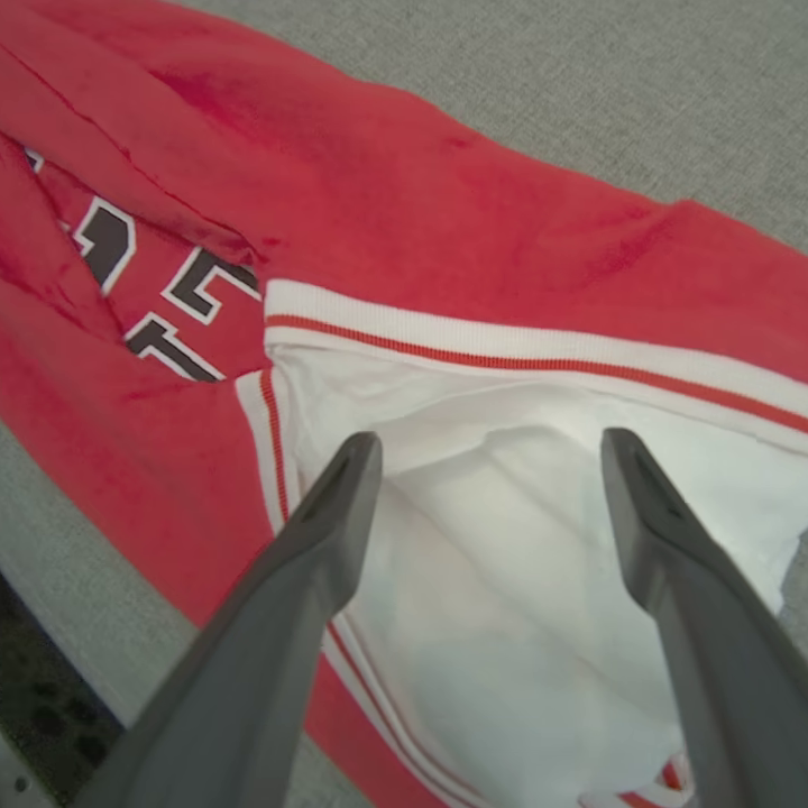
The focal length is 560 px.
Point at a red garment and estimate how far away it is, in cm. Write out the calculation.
Pixel: (267, 161)
Edge pixels: (184, 612), (389, 88)
Span in pixels = sqrt((389 - 184)^2 + (612 - 88)^2) = 563 px
Actual span: about 16.4 cm
Depth = focal length * actual span / span in pixels = 560 * 16.4 / 563 = 16.3 cm
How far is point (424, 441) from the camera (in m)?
0.13
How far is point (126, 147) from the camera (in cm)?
17.1
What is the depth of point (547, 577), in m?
0.12
